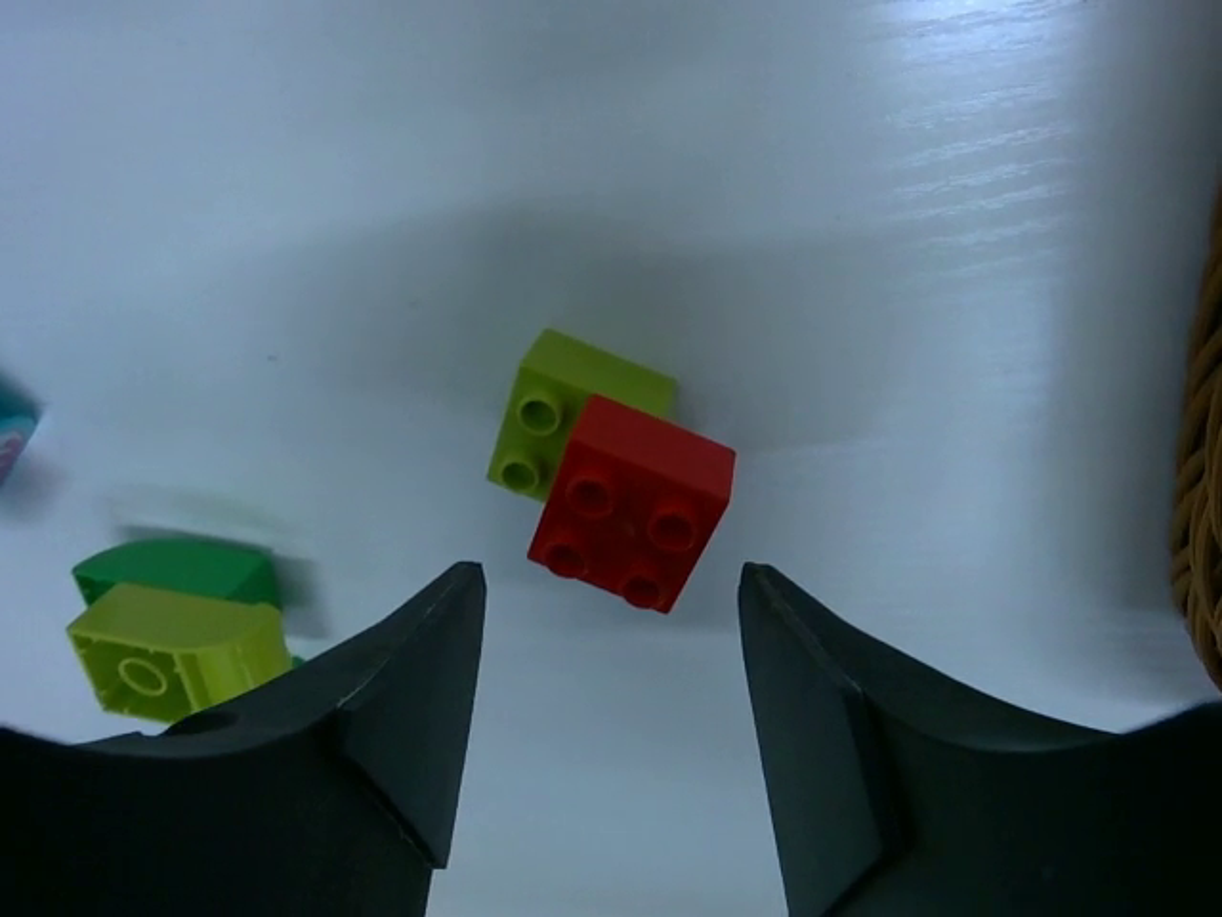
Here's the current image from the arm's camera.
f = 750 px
Does the red lego at pixel (638,497) measure less than 0.7 inches from side to side?
(A) No
(B) Yes
-> A
How much is the distance from the green lego at pixel (562,371) to the red lego at pixel (638,497)?
(A) 0.2 inches
(B) 0.7 inches
(C) 0.4 inches
(D) 1.3 inches
-> D
